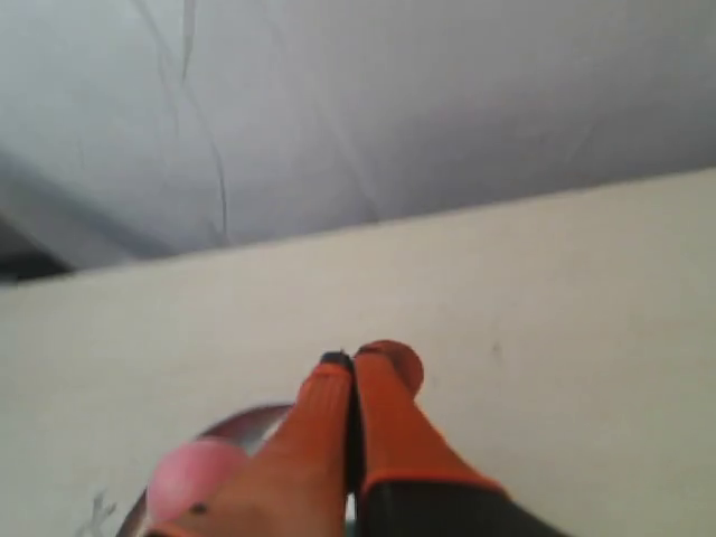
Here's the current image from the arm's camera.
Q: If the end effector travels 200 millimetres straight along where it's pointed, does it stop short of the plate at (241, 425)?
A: Yep.
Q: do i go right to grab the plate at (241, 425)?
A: Nope.
